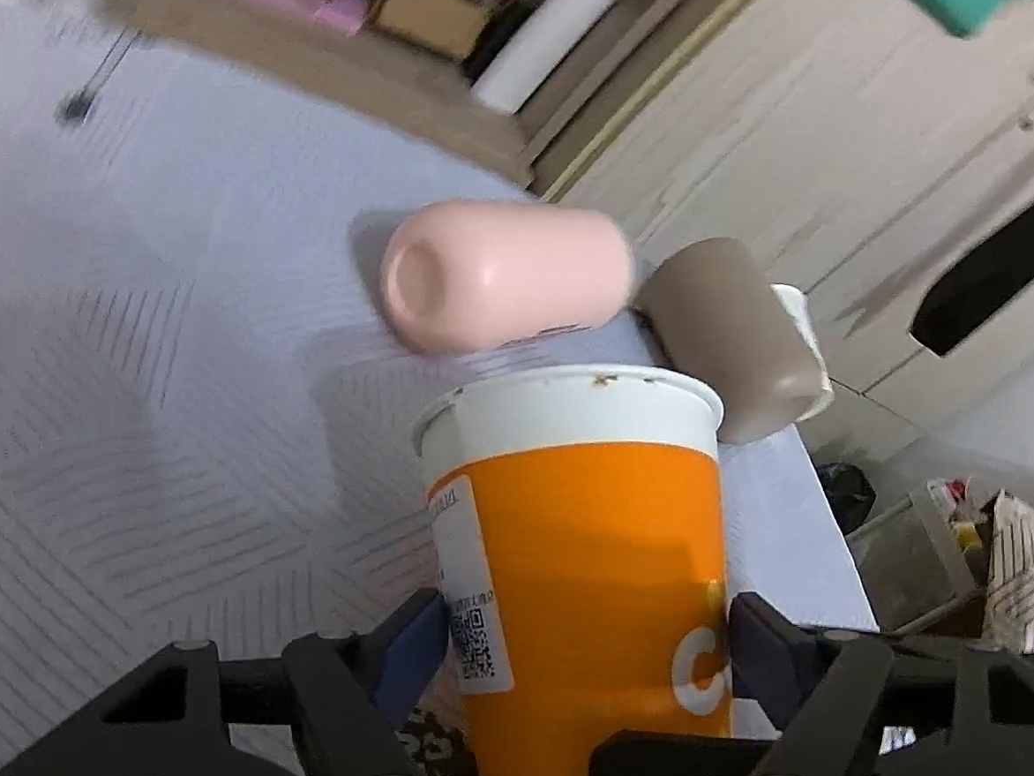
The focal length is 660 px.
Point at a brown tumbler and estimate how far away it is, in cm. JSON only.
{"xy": [734, 338], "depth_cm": 34.7}
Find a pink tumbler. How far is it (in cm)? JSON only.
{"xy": [505, 285], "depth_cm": 23.5}
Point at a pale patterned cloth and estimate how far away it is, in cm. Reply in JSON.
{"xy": [90, 400], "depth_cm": 14.7}
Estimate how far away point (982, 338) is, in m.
1.081
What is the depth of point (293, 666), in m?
0.087
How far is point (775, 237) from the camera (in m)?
0.753
